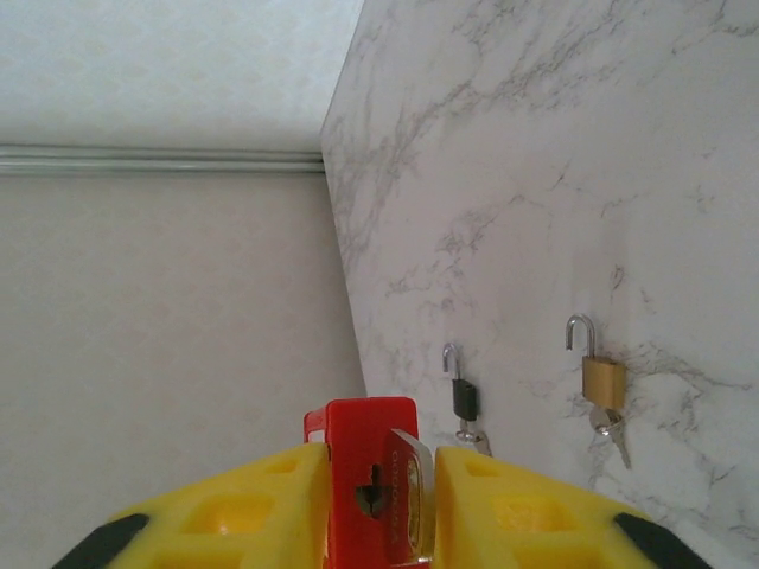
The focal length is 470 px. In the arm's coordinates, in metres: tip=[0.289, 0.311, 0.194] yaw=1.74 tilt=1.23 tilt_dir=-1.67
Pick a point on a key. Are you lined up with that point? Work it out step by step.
Key: pixel (410, 504)
Going straight down, the gripper lands at: (402, 464)
Error right in the picture ≈ 0.005 m
Error up in the picture ≈ -0.006 m
Picture right, in the arm's axes = (cos(yaw), sin(yaw)) = (cos(1.74), sin(1.74)) = (-0.168, 0.986)
Picture up, in the arm's axes = (-sin(yaw), cos(yaw)) = (-0.986, -0.168)
Move = error right * picture right + error up * picture up = 0.005 * (-0.168, 0.986) + (-0.006) * (-0.986, -0.168) = (0.005, 0.006) m
New position = tip + move = (0.289, 0.311) + (0.005, 0.006) = (0.294, 0.317) m
Length of the move = sqrt(0.005^2 + 0.006^2) = 0.008 m
Lined up (within 0.02 m)? 0.008 < 0.02, so yes
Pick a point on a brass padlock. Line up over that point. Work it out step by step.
Brass padlock: pixel (603, 379)
Going straight down, the gripper lands at: (402, 464)
Error right in the picture ≈ -0.105 m (measured parallel to the ground, though from here the point appears right of the landing spot)
Error up in the picture ≈ -0.041 m (measured parallel to the ground, though from here the point appears above the landing spot)
Picture right, in the arm's axes = (cos(yaw), sin(yaw)) = (cos(1.74), sin(1.74)) = (-0.168, 0.986)
Picture up, in the arm's axes = (-sin(yaw), cos(yaw)) = (-0.986, -0.168)
Move = error right * picture right + error up * picture up = -0.105 * (-0.168, 0.986) + (-0.041) * (-0.986, -0.168) = (0.058, -0.097) m
New position = tip + move = (0.289, 0.311) + (0.058, -0.097) = (0.347, 0.214) m
Length of the move = sqrt(0.058^2 + (-0.097)^2) = 0.113 m
Lined up already (within 0.02 m)? 0.113 >= 0.02, so no
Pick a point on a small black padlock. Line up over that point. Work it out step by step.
Small black padlock: pixel (465, 398)
Going straight down, the gripper lands at: (402, 464)
Error right in the picture ≈ -0.240 m (measured parallel to the ground, though from here the point appears right of the landing spot)
Error up in the picture ≈ -0.105 m (measured parallel to the ground, though from here the point appears above the landing spot)
Picture right, in the arm's axes = (cos(yaw), sin(yaw)) = (cos(1.74), sin(1.74)) = (-0.168, 0.986)
Picture up, in the arm's axes = (-sin(yaw), cos(yaw)) = (-0.986, -0.168)
Move = error right * picture right + error up * picture up = -0.240 * (-0.168, 0.986) + (-0.105) * (-0.986, -0.168) = (0.144, -0.219) m
New position = tip + move = (0.289, 0.311) + (0.144, -0.219) = (0.433, 0.092) m
Length of the move = sqrt(0.144^2 + (-0.219)^2) = 0.262 m
Lined up already (within 0.02 m)? 0.262 >= 0.02, so no
